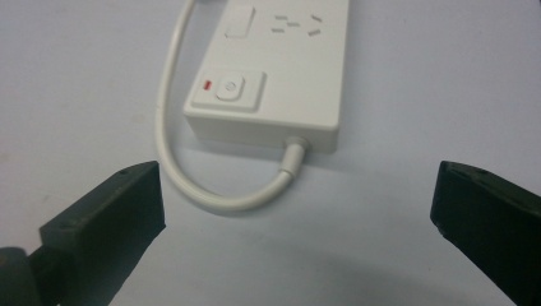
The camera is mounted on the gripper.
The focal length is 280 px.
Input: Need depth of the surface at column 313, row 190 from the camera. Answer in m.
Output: 0.151 m
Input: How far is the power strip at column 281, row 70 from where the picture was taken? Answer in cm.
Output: 16.8 cm
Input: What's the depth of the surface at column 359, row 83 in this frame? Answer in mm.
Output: 189 mm
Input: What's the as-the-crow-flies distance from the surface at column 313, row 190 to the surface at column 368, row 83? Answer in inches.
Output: 3.5 in
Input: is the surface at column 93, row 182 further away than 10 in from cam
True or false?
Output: false
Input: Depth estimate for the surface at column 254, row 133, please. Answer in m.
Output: 0.157 m
